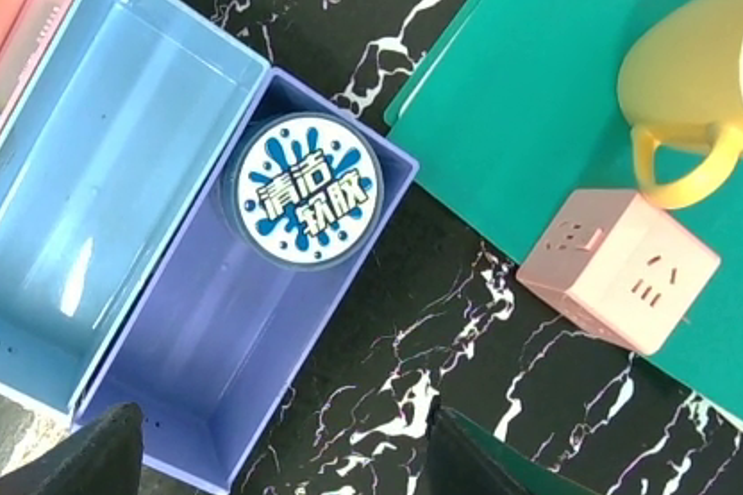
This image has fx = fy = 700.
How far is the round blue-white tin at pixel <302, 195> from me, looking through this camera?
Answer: Roughly 28.4 centimetres
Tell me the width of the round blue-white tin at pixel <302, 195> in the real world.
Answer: Roughly 6.6 centimetres
